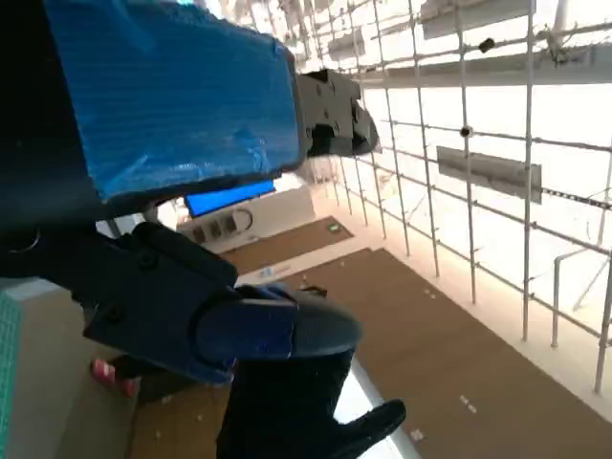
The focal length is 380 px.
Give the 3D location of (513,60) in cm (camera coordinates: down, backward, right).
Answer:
(-108.5, -235.2, 132.5)

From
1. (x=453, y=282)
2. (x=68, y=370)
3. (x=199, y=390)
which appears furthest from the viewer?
(x=453, y=282)

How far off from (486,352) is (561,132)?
1.471 m

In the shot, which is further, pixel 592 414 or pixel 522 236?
pixel 522 236

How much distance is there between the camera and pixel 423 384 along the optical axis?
2.313 m

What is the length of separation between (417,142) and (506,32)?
1.349m

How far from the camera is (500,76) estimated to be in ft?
8.104

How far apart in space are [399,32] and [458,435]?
10.411 feet

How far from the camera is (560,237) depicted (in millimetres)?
2538

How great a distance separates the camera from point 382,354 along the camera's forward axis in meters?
2.612

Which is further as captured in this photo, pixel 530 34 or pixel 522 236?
pixel 522 236

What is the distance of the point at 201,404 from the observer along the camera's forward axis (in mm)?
2419

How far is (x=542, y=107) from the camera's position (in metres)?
2.348

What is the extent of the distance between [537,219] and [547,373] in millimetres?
1069

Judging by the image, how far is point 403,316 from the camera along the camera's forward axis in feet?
9.575

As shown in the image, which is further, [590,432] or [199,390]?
[199,390]

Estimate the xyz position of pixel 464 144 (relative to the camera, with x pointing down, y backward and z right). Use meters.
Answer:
(-0.717, -3.072, 1.312)

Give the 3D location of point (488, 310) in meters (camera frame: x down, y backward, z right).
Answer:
(0.598, -2.846, 1.399)

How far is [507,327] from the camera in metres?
2.650

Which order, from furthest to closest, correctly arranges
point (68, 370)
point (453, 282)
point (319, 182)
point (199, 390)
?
point (319, 182) > point (453, 282) > point (199, 390) > point (68, 370)

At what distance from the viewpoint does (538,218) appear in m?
2.675

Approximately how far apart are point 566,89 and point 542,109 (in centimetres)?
18.8

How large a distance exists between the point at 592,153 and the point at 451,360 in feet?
4.976
